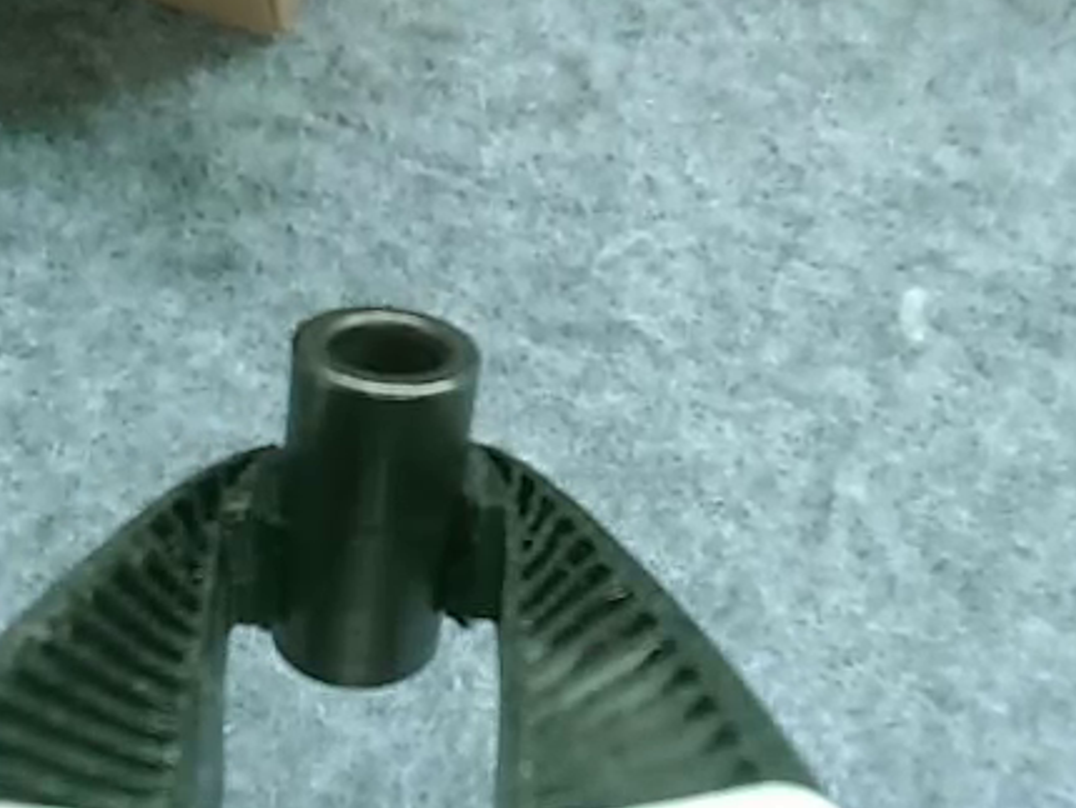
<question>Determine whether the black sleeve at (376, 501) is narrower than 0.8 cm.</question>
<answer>no</answer>
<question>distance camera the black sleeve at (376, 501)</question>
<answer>10.8 cm</answer>
